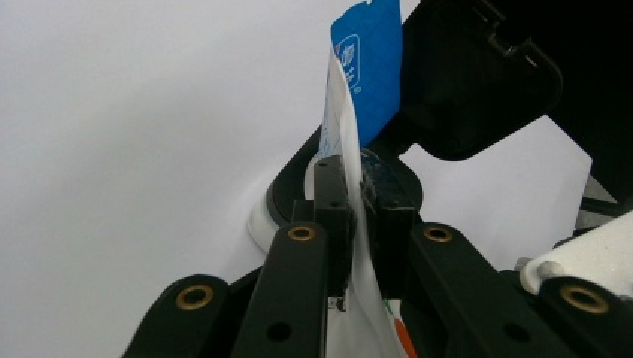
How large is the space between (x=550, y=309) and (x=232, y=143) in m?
0.221

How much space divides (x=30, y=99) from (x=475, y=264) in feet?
0.874

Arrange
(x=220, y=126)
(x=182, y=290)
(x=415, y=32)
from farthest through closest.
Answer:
(x=220, y=126) → (x=415, y=32) → (x=182, y=290)

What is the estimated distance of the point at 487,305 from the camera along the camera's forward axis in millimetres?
53

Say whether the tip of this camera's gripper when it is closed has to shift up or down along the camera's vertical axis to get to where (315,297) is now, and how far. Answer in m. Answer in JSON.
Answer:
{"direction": "down", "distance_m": 0.019}

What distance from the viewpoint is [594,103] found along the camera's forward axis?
87.3 centimetres

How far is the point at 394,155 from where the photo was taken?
18.9cm

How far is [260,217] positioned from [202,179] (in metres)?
0.062

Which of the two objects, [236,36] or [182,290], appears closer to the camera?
[182,290]

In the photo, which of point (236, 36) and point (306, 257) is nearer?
point (306, 257)

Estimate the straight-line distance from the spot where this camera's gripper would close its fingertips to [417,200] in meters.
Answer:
0.088

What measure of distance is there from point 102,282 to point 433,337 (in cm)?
19.3

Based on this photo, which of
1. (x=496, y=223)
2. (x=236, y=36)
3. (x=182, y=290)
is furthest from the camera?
(x=496, y=223)

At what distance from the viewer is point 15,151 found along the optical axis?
7.61 inches

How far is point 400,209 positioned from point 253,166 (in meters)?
0.179

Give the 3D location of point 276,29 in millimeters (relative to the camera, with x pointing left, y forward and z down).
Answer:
(37, 297, -138)

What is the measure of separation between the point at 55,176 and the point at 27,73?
0.075 meters

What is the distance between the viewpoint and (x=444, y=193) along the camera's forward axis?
0.301m

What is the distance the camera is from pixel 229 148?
0.242 m

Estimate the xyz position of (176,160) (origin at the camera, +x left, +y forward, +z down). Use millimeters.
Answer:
(97, 225, -13)

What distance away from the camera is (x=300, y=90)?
0.284 m

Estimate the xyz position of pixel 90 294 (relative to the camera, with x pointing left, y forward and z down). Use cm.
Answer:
(12.9, 18.3, 6.6)

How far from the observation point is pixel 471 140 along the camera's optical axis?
0.547 ft

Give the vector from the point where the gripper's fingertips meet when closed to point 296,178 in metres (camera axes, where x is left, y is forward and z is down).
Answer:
(0.020, 0.051, -0.002)

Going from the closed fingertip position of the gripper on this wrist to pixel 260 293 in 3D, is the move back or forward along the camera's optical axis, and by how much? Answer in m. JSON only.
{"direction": "back", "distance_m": 0.055}

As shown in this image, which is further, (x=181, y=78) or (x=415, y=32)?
(x=181, y=78)

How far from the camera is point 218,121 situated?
246mm
